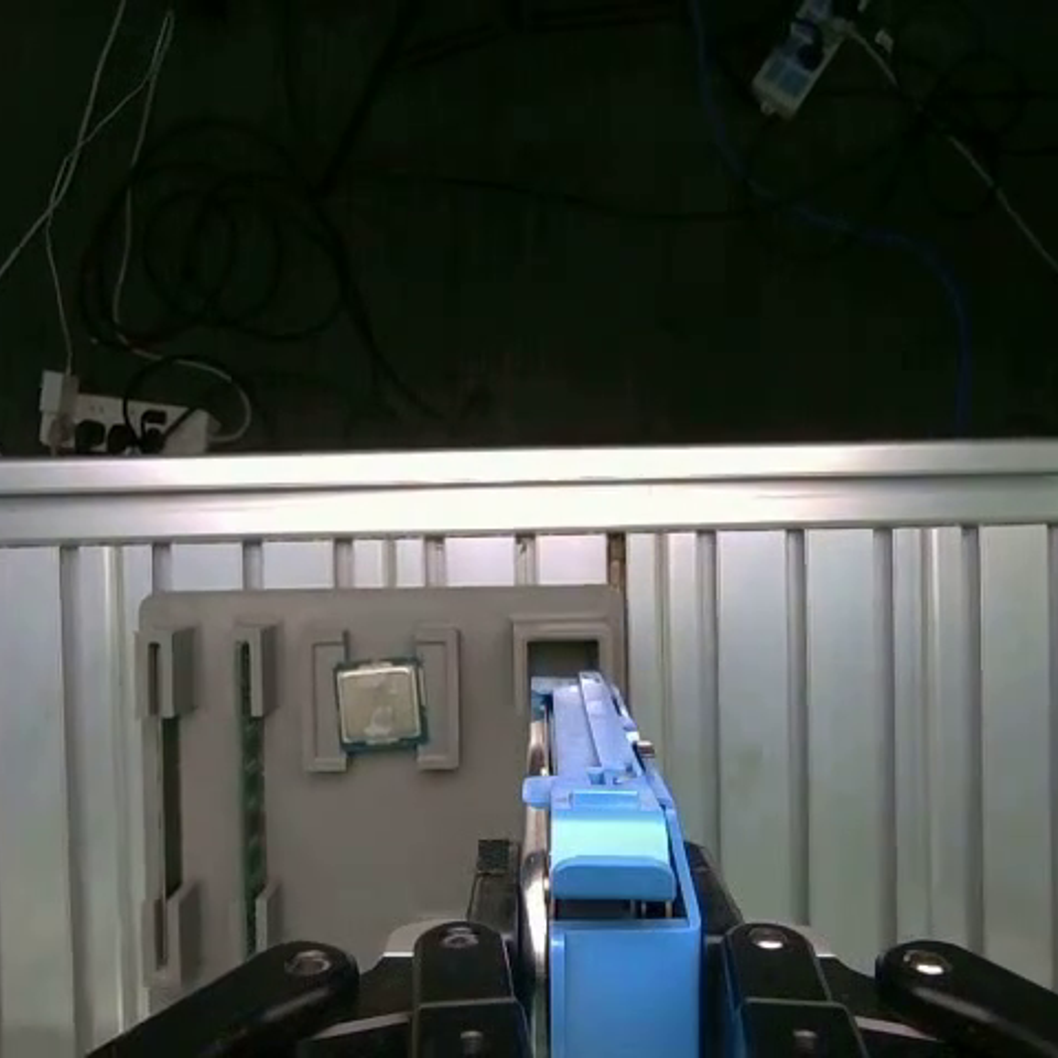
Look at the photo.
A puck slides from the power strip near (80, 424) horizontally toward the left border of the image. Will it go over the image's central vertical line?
no

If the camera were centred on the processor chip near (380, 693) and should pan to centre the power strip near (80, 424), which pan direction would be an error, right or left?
right

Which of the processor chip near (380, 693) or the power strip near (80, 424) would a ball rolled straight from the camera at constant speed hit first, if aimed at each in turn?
the processor chip

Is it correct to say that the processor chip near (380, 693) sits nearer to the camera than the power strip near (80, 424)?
yes

